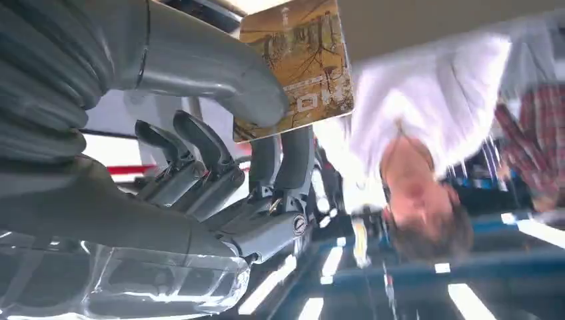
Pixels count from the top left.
How much distance separates the camera from point x=434, y=16 in cm?
23.5
Is it point x=371, y=57 or point x=227, y=22 that's farther from the camera?
point x=227, y=22
between point x=327, y=189 and point x=356, y=22 which is further from camera
point x=327, y=189
Depth reading at point x=476, y=19 in cm?
22.2
